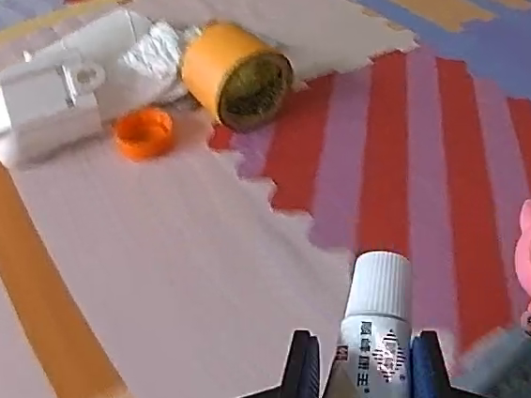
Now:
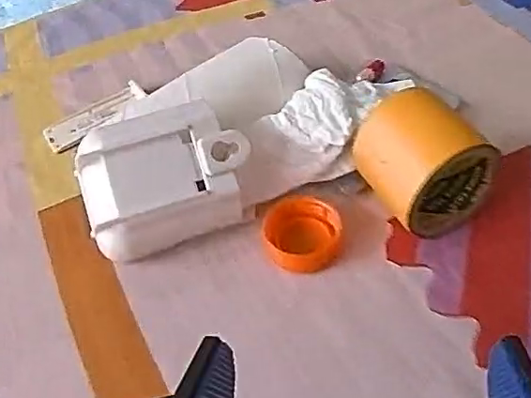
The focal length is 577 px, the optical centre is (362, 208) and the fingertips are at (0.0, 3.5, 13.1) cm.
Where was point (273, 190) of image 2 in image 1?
[125, 108]
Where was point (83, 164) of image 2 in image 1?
out of view
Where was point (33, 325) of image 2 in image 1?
out of view
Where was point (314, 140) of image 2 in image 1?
[155, 70]
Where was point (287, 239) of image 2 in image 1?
[132, 136]
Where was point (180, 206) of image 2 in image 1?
[56, 116]
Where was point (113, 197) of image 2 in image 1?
[7, 113]
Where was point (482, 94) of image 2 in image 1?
[302, 40]
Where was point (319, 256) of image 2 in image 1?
[154, 145]
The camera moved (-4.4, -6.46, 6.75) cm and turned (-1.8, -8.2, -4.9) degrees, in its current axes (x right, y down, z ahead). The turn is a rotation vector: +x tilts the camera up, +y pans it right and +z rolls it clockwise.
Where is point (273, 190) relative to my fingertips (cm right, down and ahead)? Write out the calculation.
In image 1: (125, 108)
Lens distortion: too large to triangulate
Depth ~ 23.9 cm
Right of the camera = (x - centre x) * depth / focal length = (273 - 362) * 23.9 / 577 = -3.7 cm
Down from the camera = (y - centre y) * depth / focal length = (190 - 208) * 23.9 / 577 = -0.7 cm
Offset = (right, down, depth) - fingertips = (-3.7, -0.7, 23.9) - (0.0, 3.5, 13.1) = (-3.7, -4.2, 10.8) cm
Between the fingers? no
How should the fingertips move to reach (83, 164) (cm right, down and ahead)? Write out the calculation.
In image 1: out of view, so can't triangulate
Depth ~ 20.4 cm
Right of the camera ~ -10.8 cm
Down from the camera ~ -1.7 cm
Offset = (right, down, depth) - fingertips = (-10.8, -1.7, 20.4) - (0.0, 3.5, 13.1) = (-10.8, -5.2, 7.3) cm
Between the fingers? no
